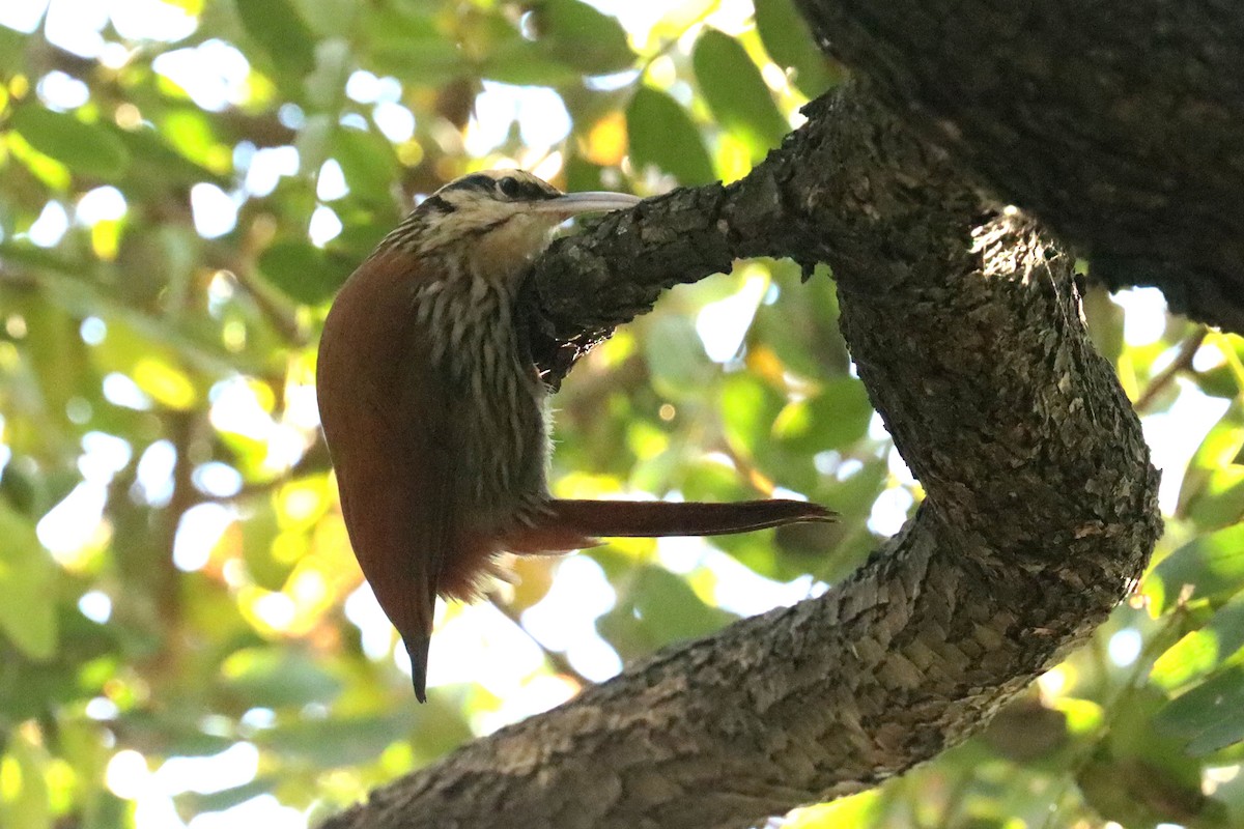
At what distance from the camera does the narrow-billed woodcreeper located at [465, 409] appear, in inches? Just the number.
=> 18.5
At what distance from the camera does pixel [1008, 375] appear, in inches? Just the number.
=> 14.2
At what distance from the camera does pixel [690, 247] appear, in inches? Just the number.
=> 14.8
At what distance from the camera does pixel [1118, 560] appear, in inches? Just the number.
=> 15.2
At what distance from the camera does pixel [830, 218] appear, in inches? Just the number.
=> 13.6
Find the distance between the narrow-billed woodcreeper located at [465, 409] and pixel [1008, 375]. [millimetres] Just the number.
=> 154
